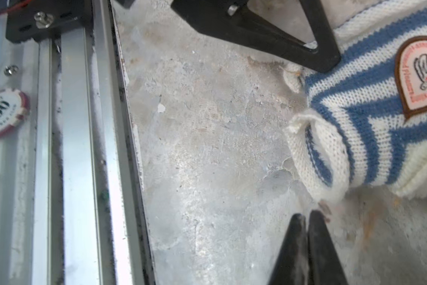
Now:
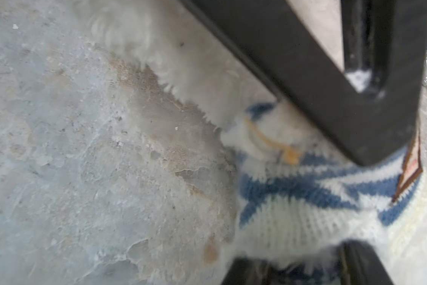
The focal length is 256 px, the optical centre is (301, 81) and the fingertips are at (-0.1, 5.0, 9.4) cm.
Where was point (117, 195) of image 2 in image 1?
[268, 133]
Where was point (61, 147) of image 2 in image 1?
[232, 111]
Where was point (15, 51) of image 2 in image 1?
[197, 65]
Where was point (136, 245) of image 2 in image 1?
[286, 160]
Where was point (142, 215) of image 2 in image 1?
[285, 143]
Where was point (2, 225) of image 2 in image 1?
[220, 154]
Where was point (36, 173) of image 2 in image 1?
[226, 126]
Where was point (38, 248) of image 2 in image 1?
[238, 164]
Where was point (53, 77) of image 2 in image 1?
[217, 73]
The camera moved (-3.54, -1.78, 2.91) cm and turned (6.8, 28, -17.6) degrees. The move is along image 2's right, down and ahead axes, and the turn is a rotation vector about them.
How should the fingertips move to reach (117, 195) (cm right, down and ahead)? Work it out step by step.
In image 1: (268, 133)
Lens distortion: small, but non-square pixels can throw off triangulation
Depth: about 13.1 cm
Right of the camera: about -9.4 cm
Down from the camera: about 5.4 cm
Offset = (right, down, depth) - fingertips = (-9.4, 5.4, 13.1) - (-0.1, 5.0, 9.4) = (-9.3, 0.4, 3.7) cm
Between the fingers? no
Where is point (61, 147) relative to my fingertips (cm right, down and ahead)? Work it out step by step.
In image 1: (232, 111)
Lens distortion: small
With the camera's turn undone = (232, 111) rotated by (-6.8, -28, 17.6) degrees = (45, 103)
Disparity in y = 103 - 147 = -44 px
Pixels from centre = 103 - 81 = 22 px
Depth = (focal length * move down - pixels from centre * move ahead) / disparity = (256 * (-1.78) - 22 * 2.91) / (-44) = (-455.68 - 64.02) / (-44) = -519.7 / (-44) = 11.8 cm
Right of the camera: about -11.1 cm
Down from the camera: about 2.8 cm
Offset = (right, down, depth) - fingertips = (-11.1, 2.8, 11.8) - (-0.1, 5.0, 9.4) = (-11.0, -2.2, 2.4) cm
Between the fingers? no
